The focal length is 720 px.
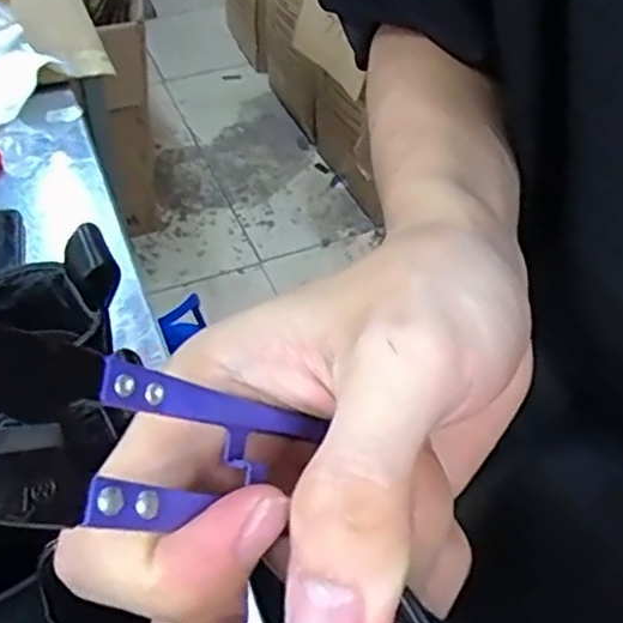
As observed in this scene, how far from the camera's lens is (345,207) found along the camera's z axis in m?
1.56

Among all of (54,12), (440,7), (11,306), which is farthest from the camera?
(54,12)

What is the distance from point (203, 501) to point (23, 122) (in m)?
0.47

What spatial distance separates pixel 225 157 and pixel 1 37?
3.778 ft

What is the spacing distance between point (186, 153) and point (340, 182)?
384mm

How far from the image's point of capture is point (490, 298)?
14.7cm

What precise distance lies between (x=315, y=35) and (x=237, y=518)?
137.7 centimetres

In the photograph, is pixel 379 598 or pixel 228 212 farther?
pixel 228 212

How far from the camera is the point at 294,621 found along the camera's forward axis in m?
0.12

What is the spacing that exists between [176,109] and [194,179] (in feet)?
0.89

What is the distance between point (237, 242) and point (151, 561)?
1401 millimetres

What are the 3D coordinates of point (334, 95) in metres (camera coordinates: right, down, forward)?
(0.050, -0.464, 1.512)

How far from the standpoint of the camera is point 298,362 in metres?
0.15

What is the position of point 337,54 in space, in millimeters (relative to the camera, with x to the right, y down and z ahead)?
(49, -490, 1336)

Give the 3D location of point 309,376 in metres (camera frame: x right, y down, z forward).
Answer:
(0.000, 0.013, 0.147)

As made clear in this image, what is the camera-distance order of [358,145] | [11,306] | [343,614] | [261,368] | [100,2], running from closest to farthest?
[343,614]
[261,368]
[11,306]
[100,2]
[358,145]

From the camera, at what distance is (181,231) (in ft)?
4.94

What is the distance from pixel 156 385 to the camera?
12.8 cm

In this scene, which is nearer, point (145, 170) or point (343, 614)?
point (343, 614)

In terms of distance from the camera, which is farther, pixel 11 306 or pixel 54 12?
pixel 54 12

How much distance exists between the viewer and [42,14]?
0.80 metres

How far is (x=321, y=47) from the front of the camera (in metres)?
1.36

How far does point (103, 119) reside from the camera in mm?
1299
